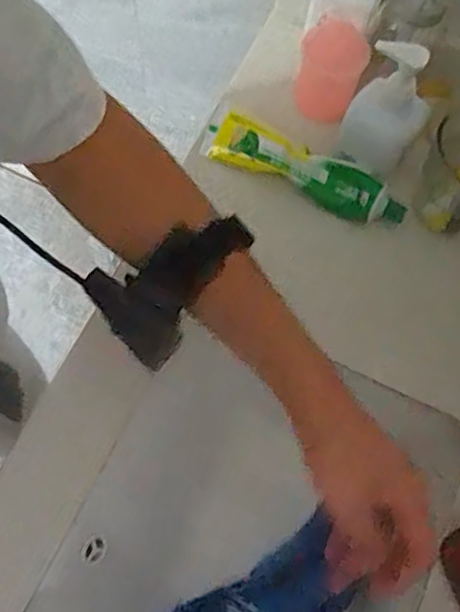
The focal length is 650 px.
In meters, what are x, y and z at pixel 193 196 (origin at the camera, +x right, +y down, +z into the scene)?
(-0.022, -0.066, 0.388)

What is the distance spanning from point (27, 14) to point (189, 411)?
332 millimetres

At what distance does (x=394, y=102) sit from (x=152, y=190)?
263 mm

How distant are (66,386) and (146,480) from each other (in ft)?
0.343

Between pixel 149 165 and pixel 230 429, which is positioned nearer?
pixel 149 165

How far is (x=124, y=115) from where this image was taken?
0.380 m

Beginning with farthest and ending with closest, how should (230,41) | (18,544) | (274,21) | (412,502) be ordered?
(230,41) > (274,21) > (18,544) > (412,502)

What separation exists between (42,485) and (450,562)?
330mm

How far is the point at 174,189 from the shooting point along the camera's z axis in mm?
385

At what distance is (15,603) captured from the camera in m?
0.511

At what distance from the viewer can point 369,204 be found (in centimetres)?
59.2

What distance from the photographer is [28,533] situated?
1.737ft

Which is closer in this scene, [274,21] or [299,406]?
[299,406]

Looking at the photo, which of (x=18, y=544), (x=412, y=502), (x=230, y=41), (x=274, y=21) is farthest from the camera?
(x=230, y=41)

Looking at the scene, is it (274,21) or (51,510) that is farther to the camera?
(274,21)

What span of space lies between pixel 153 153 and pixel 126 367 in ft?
0.697

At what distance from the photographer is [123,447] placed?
546 millimetres

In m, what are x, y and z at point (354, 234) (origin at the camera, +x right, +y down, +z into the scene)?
(0.118, -0.068, 0.608)

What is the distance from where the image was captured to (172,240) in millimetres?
388

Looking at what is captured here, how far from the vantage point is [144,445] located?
547 millimetres

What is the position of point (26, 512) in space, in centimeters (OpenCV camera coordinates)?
(-16.5, 16.7, 53.2)

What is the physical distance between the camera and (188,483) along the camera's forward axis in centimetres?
55.4

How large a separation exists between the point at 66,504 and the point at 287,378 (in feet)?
0.809
